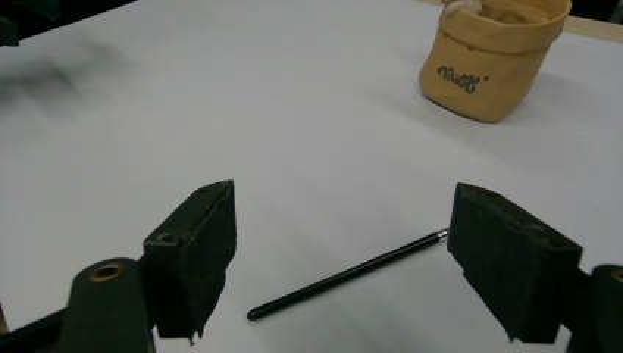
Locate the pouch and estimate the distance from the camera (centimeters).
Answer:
(490,61), 21.4 centimeters

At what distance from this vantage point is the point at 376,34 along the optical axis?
36.4 cm

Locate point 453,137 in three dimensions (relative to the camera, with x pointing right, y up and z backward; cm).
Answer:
(10.7, 2.9, -23.9)

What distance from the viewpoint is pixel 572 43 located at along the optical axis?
313mm

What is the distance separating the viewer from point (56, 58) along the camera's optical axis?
0.422m

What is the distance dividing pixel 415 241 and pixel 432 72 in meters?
0.144

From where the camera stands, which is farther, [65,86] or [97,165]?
[65,86]

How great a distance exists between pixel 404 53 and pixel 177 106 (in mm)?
236

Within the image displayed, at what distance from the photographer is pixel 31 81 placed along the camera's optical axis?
38.5 centimetres

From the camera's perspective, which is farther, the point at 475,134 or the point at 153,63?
the point at 153,63

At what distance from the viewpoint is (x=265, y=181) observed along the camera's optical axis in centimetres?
23.2

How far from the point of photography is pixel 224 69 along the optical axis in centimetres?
35.1

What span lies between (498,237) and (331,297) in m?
0.111

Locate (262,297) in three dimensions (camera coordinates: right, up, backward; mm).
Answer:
(-27, -67, -175)

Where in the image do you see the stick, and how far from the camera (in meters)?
(346, 277), 0.175 meters

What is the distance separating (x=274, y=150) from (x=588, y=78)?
0.275 m

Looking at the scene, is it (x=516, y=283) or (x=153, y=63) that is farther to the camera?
(x=153, y=63)

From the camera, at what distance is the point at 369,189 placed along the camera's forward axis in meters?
0.215

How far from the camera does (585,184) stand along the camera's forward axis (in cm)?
19.8
